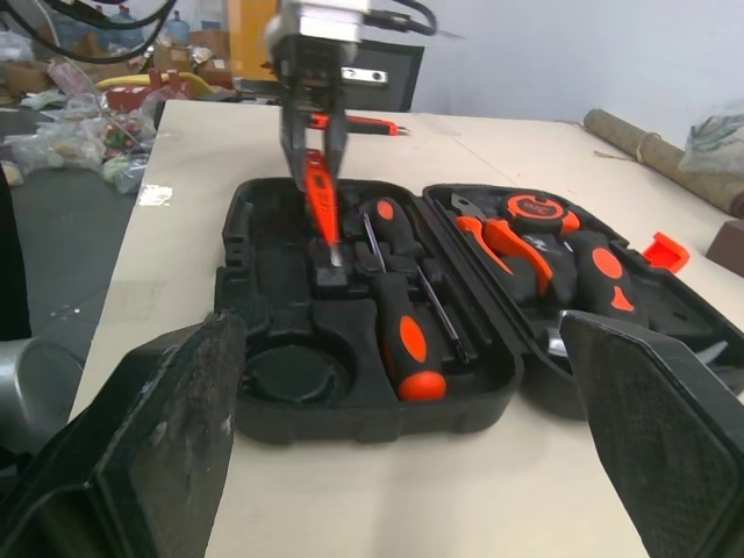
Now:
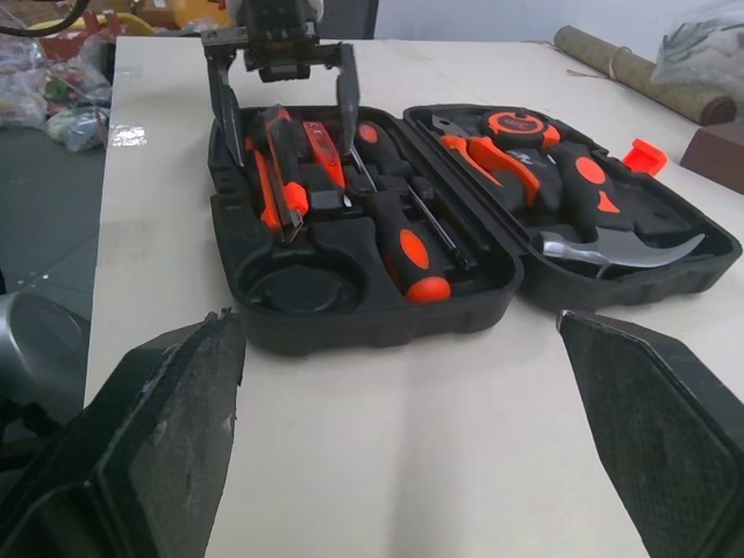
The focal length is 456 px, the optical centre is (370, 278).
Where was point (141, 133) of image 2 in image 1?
[168, 194]
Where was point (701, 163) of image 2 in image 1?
[728, 257]
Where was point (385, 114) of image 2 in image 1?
[404, 191]
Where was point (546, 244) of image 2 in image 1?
[552, 342]
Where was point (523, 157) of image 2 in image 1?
[539, 243]
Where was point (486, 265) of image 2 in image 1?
[487, 360]
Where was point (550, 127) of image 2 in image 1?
[570, 213]
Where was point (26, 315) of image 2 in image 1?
[35, 362]
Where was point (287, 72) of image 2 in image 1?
moved
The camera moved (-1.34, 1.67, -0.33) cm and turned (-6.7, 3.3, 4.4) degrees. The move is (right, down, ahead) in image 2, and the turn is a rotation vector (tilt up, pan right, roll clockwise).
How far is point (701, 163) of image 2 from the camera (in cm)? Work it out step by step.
Same point in image 1: (728, 257)
Lens distortion: too large to triangulate
Estimated depth ~ 41.6 cm
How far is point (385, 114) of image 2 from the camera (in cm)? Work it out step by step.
Same point in image 1: (404, 191)
Lens distortion: small
Without the rotation = (404, 191) rotated by (6.7, -3.3, -4.4) degrees = (369, 133)
Disparity in y = 133 - 114 = 19 px
Pixels from centre = 133 - 278 = -145 px
Depth = (focal length * move down - pixels from centre * move ahead) / disparity = (456 * 1.67 - (-145) * (-0.33)) / 19 = (761.52 - 47.85) / 19 = 713.67 / 19 = 37.6 cm
